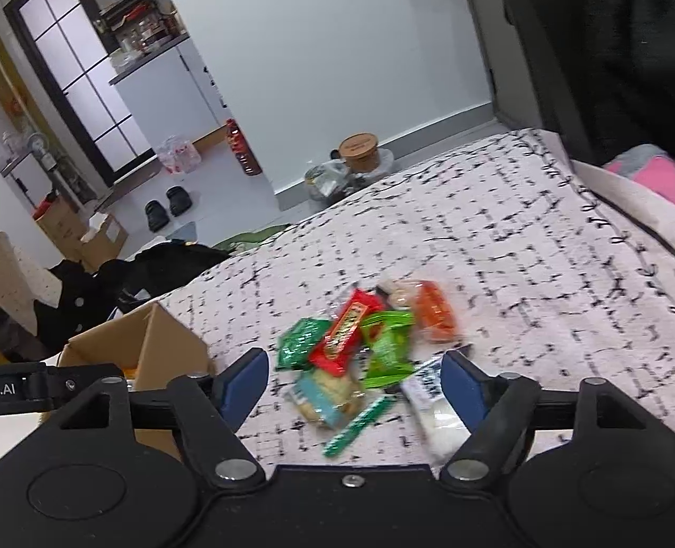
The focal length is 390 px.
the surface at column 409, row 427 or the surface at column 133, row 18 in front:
the surface at column 409, row 427
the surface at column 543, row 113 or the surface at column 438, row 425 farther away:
the surface at column 543, row 113
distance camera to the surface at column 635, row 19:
7.7 in
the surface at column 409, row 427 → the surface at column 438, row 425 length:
1.4 in
